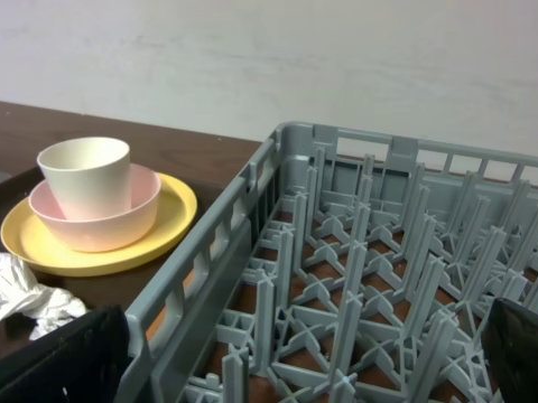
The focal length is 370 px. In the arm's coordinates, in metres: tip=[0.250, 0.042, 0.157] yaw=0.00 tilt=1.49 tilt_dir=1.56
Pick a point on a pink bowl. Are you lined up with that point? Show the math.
Pink bowl: at (104, 234)
Going straight down, the gripper lands: below the picture
Offset right in the picture ≈ -0.173 m
Offset up in the picture ≈ 0.207 m
Picture right, in the arm's axes = (cos(yaw), sin(yaw)) = (cos(0.00), sin(0.00)) = (1.000, 0.000)
Picture up, in the arm's axes = (-sin(yaw), cos(yaw)) = (0.000, 1.000)
Move = offset right × picture right + offset up × picture up = -0.173 × (1.000, 0.000) + 0.207 × (0.000, 1.000) = (-0.173, 0.207) m
Target = tip + move = (0.250, 0.042) + (-0.173, 0.207) = (0.077, 0.249) m
Length of the move = √((-0.173)² + 0.207²) = 0.270 m
Lined up (within 0.02 m)? 0.270 ≥ 0.02, so no
